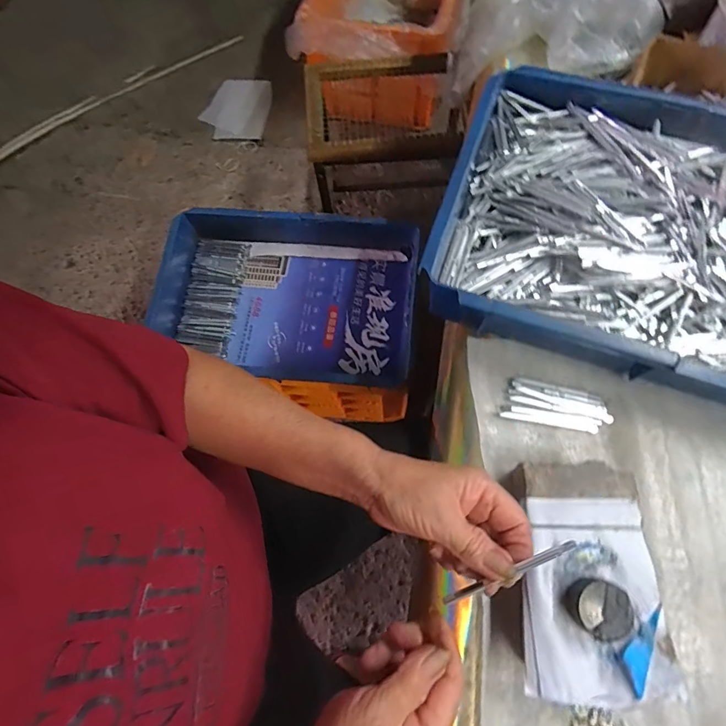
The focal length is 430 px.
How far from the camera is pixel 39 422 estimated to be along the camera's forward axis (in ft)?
0.651

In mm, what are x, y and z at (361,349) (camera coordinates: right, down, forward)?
(-2, -22, 719)

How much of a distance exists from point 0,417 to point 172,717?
184 mm

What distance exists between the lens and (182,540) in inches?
10.45

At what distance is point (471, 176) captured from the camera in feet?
1.434

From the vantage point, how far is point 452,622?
1.195ft

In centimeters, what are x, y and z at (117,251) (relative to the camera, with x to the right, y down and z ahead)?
(-58.4, -26.5, 102.7)

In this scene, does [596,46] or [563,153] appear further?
[596,46]

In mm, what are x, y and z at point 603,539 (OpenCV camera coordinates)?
(186, 137, 336)

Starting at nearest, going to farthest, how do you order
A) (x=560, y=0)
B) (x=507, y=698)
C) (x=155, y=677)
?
1. (x=155, y=677)
2. (x=507, y=698)
3. (x=560, y=0)

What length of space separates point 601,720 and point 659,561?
129mm

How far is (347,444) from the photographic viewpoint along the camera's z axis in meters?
0.304

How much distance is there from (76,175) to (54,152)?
15.7cm

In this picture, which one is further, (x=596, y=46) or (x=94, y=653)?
(x=596, y=46)

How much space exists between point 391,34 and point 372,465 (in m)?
0.977

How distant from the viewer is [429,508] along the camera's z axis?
268 mm

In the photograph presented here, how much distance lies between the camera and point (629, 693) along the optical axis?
302 millimetres

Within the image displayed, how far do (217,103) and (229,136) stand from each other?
7.9cm

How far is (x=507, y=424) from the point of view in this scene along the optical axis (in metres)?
0.407

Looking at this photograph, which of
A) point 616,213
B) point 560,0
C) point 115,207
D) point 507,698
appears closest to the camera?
point 507,698

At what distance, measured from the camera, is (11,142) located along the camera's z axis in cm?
101.6

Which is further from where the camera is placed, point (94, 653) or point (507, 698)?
point (507, 698)

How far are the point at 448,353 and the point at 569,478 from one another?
6.72 inches
